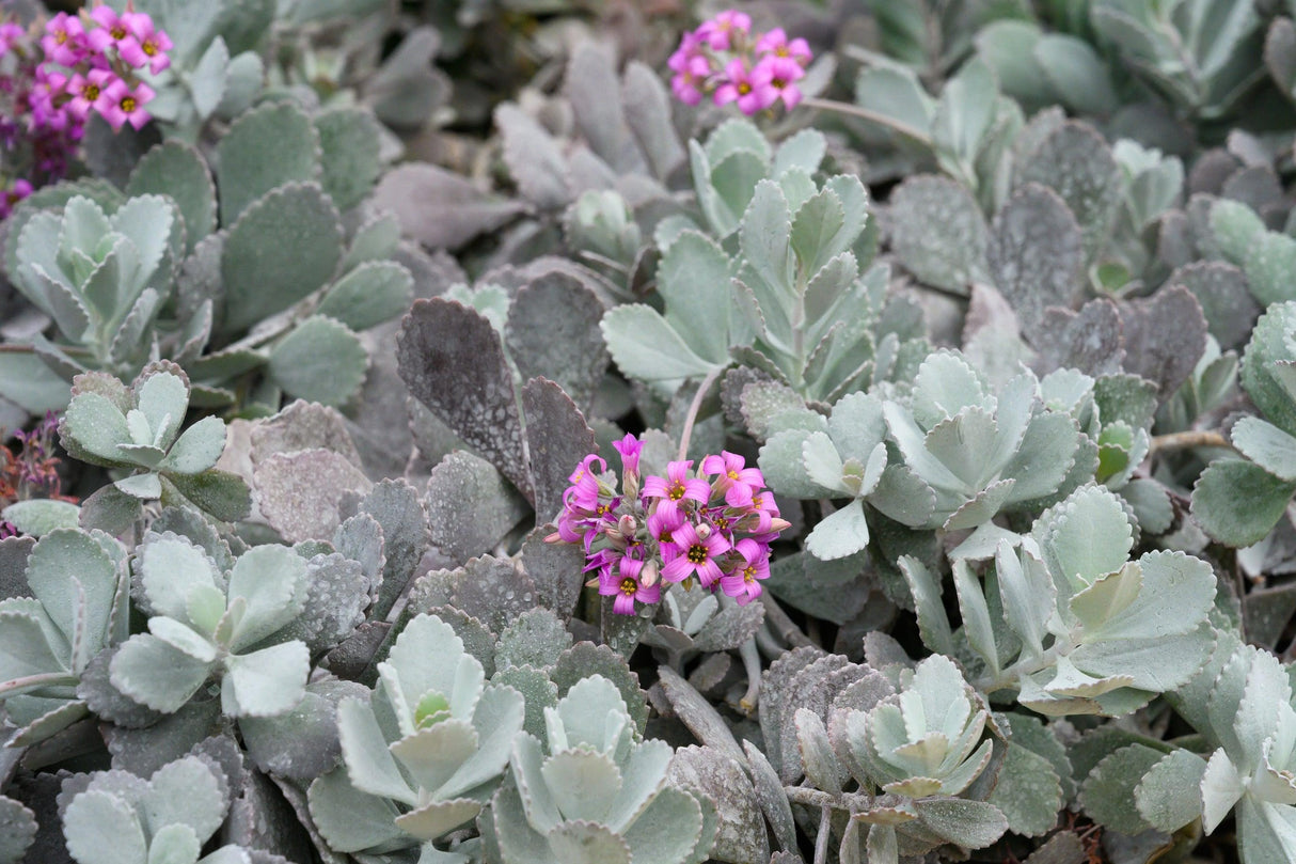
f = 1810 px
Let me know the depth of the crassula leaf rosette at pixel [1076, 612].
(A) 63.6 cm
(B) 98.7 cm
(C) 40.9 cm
(C)

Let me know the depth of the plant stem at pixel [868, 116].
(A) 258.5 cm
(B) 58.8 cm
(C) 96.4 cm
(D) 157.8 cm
(B)

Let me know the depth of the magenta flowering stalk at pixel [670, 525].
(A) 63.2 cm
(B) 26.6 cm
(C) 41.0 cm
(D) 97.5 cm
(C)

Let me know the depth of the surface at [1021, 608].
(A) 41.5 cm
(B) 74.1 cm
(A)

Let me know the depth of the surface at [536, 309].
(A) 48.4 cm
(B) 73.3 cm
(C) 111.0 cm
(A)

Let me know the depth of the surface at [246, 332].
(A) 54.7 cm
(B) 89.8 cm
(A)

